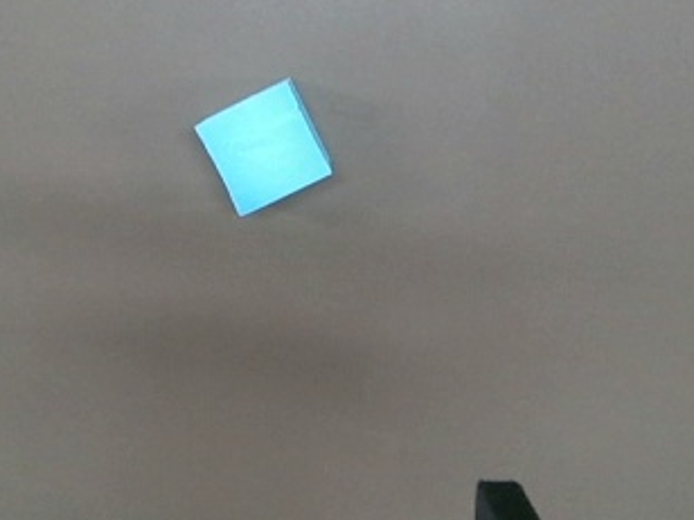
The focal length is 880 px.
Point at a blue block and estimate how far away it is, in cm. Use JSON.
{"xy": [264, 147], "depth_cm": 51.3}
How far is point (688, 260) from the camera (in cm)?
57.2
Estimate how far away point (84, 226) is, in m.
0.577
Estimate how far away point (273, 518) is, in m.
0.605
